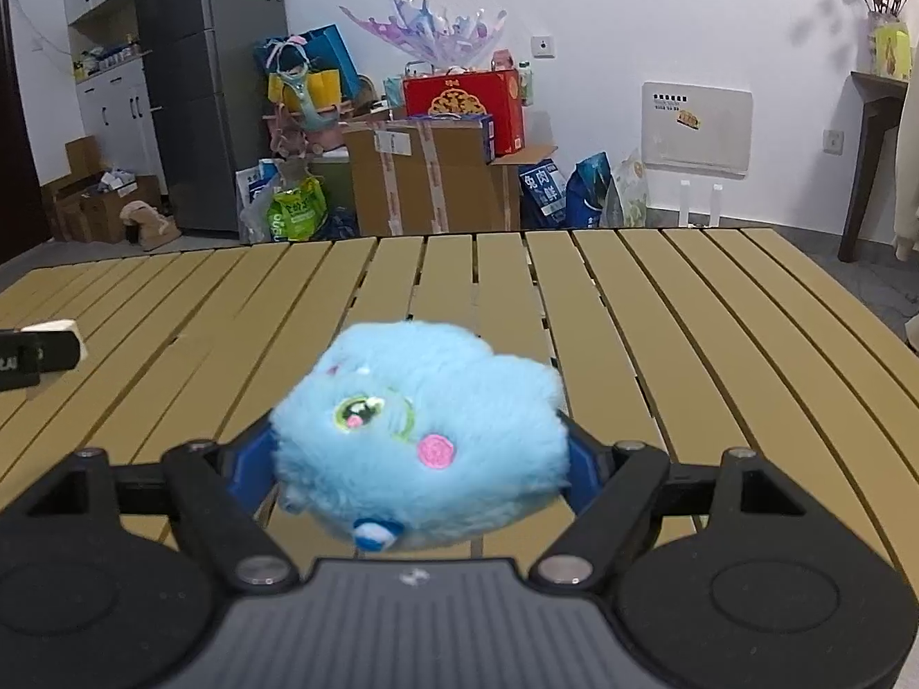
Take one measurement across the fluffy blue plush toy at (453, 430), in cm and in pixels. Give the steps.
Real span ~ 6.9 cm
Edge pixels: (274, 446), (561, 421)
Span in pixels = sqrt((561 - 274)**2 + (446 - 421)**2) = 288 px
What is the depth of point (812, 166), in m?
1.517
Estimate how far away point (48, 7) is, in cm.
242.5
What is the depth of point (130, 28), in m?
2.572
